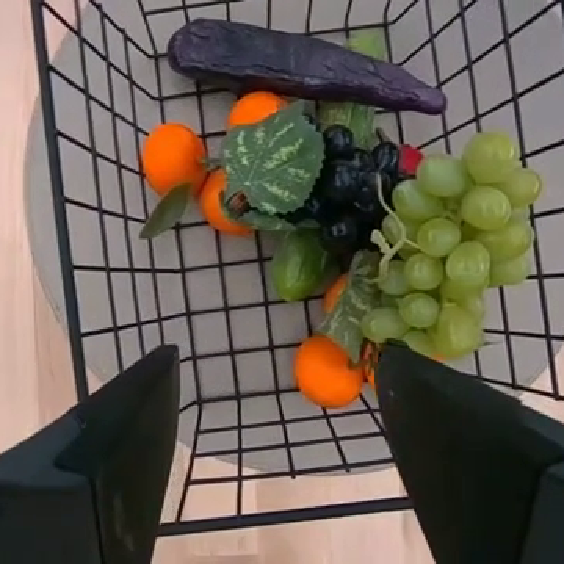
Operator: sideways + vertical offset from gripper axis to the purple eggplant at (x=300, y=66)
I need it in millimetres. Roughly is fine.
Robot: 26 mm right, then 70 mm up
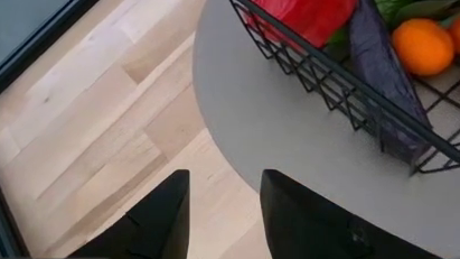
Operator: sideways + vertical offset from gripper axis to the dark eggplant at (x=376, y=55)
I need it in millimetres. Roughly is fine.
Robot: 120 mm right, then 17 mm up
